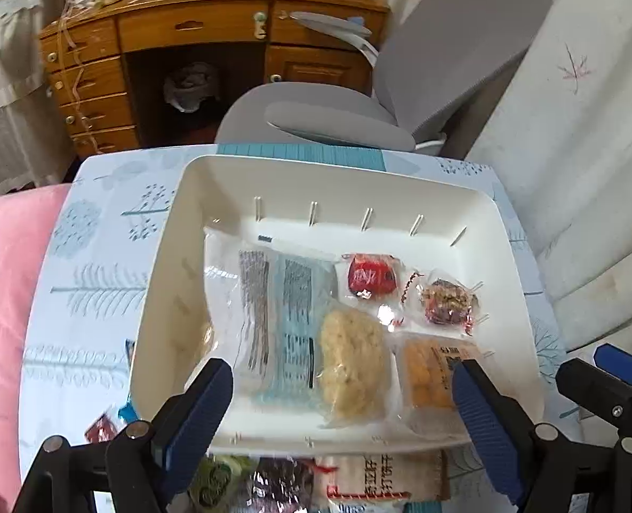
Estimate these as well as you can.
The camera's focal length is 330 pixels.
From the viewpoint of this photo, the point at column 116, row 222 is 343 mm away.
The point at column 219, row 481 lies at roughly 212 mm from the camera.
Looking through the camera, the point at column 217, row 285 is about 245 mm away.
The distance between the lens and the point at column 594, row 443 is 245 mm.
